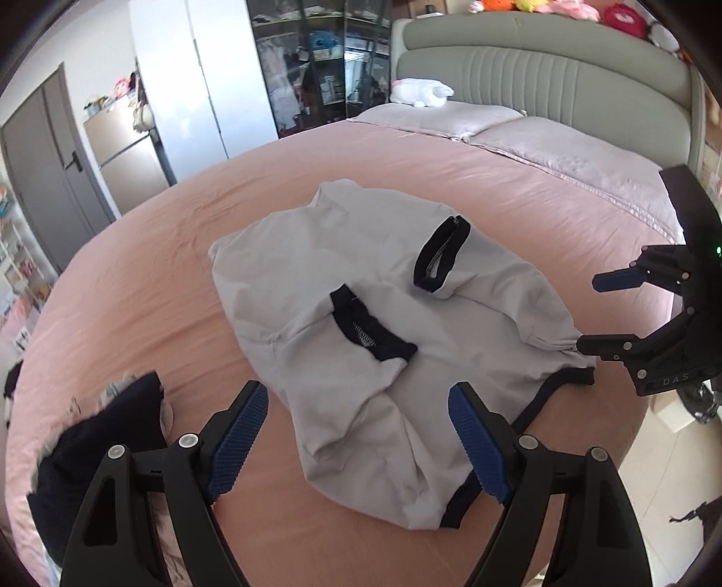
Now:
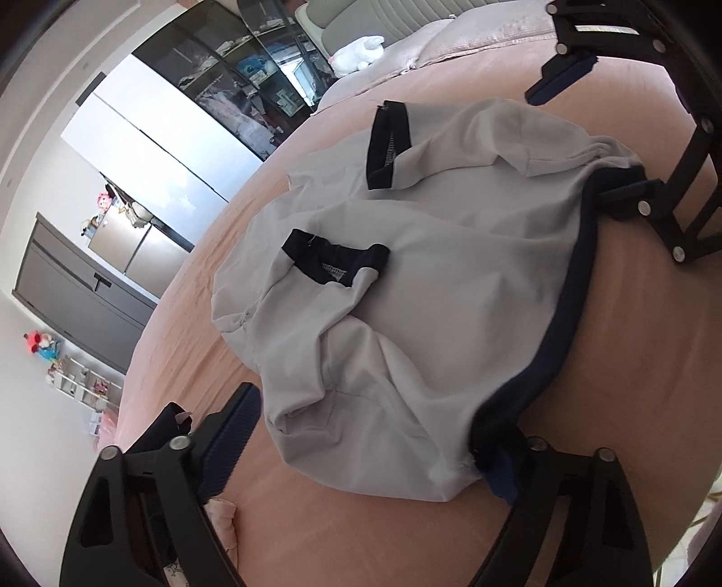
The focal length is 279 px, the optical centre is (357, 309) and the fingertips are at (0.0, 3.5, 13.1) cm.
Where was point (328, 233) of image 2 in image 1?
[369, 302]
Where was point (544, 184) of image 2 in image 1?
[528, 351]
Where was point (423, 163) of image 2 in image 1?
[461, 287]
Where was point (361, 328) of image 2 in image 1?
[392, 406]
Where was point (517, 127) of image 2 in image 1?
[534, 300]
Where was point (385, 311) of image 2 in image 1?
[404, 393]
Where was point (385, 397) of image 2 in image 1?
[397, 457]
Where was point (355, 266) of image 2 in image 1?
[389, 348]
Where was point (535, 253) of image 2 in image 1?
[505, 401]
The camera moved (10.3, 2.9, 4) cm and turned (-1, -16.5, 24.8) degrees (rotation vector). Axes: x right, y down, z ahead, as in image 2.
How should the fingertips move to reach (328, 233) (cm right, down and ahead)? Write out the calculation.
In image 1: (369, 302)
Lens distortion: small
Corrected for the turn = (369, 302) rotated by (1, 16.5, -24.8) degrees = (445, 274)
Parallax in x = 445 - 328 = 117 px
Pixels from centre = 445 - 357 = 88 px
Depth = (focal length * move right - pixels from centre * move ahead) / parallax = (279 * 10.3 - 88 * 4) / 117 = (2873.7 - 352) / 117 = 2521.7 / 117 = 21.6 cm
Right of the camera: about -2.3 cm
Down from the camera: about -6.0 cm
From the fingertips = (right, down, depth) - fingertips = (-2.3, -6.0, 21.6) - (0.0, 3.5, 13.1) = (-2.3, -9.5, 8.5) cm
Between the fingers? no
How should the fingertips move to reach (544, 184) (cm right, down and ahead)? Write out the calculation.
In image 1: (528, 351)
Lens distortion: large, but it mostly cancels out here
Corrected for the turn = (528, 351) rotated by (1, 16.5, -24.8) degrees = (666, 240)
Parallax in x = 666 - 544 = 122 px
Pixels from centre = 666 - 357 = 309 px
Depth = (focal length * move right - pixels from centre * move ahead) / parallax = (279 * 10.3 - 309 * 4) / 122 = (2873.7 - 1236) / 122 = 1637.7 / 122 = 13.4 cm
Right of the camera: about 11.8 cm
Down from the camera: about -7.8 cm
From the fingertips = (right, down, depth) - fingertips = (11.8, -7.8, 13.4) - (0.0, 3.5, 13.1) = (11.8, -11.3, 0.3) cm
Between the fingers? no
